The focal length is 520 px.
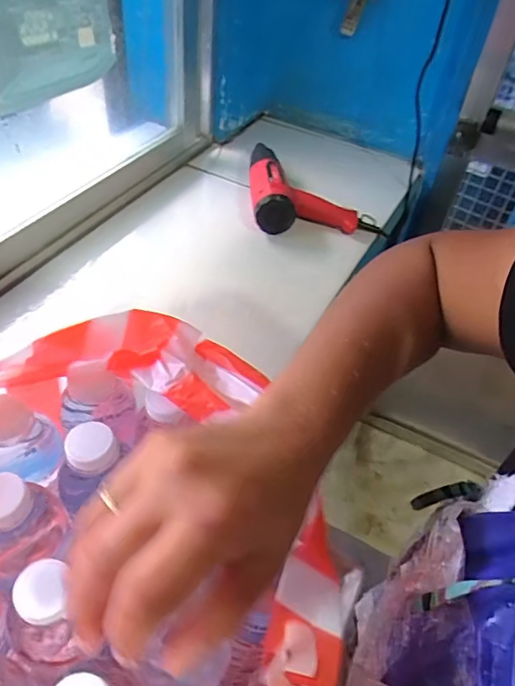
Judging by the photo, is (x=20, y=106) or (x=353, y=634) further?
(x=20, y=106)

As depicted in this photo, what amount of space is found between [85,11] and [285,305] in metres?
0.495

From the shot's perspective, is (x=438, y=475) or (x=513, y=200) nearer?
(x=438, y=475)

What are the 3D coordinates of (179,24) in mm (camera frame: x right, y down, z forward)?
(-142, -580, 948)

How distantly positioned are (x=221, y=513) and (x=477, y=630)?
0.136m

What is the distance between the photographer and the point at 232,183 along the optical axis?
3.356 feet

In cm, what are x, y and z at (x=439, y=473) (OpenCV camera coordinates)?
(56.8, 40.7, 162.0)

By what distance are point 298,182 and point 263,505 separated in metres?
1.003

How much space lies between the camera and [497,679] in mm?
222

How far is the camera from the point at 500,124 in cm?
93.6

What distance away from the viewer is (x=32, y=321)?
0.738m

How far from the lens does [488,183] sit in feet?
6.321

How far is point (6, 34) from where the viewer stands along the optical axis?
631 mm

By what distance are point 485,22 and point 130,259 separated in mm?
761

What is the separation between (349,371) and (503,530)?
11.2 cm

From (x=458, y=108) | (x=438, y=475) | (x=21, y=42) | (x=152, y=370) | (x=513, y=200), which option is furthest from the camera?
(x=513, y=200)

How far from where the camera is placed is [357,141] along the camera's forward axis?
1181mm

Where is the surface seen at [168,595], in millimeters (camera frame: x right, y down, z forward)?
(-31, 87, 180)

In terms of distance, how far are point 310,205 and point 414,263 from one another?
57.9 centimetres

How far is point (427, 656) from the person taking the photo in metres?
0.266

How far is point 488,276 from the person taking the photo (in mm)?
331

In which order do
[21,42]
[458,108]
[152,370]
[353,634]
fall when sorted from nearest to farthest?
[152,370], [353,634], [21,42], [458,108]

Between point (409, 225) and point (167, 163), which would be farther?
point (409, 225)
